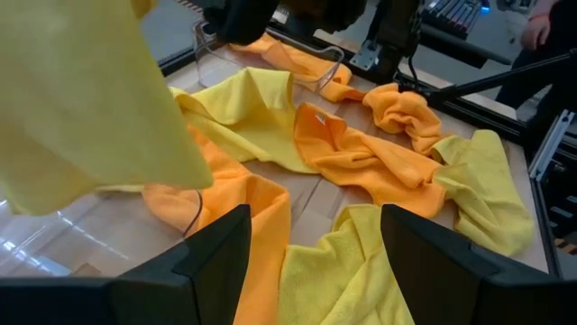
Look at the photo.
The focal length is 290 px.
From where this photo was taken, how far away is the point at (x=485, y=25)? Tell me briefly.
Looks like 1018 millimeters.
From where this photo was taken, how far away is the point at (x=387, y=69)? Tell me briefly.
Looks like 695 millimeters.
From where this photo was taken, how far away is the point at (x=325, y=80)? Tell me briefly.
Looks like 610 millimeters.
